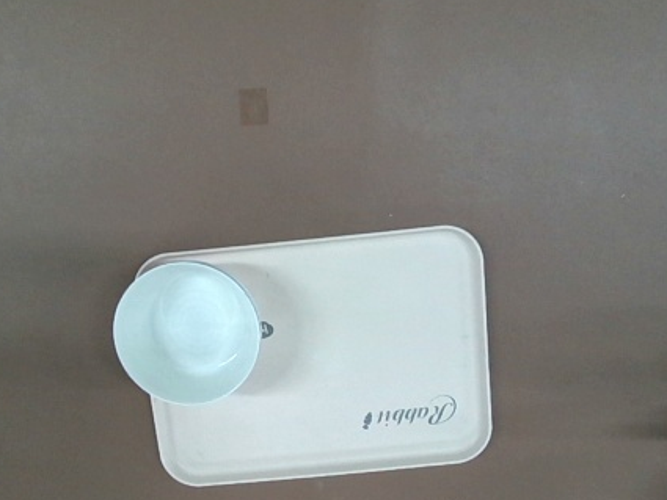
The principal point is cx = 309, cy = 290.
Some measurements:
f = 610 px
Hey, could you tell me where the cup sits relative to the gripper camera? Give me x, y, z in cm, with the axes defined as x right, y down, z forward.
(-10.6, 3.8, 53.0)
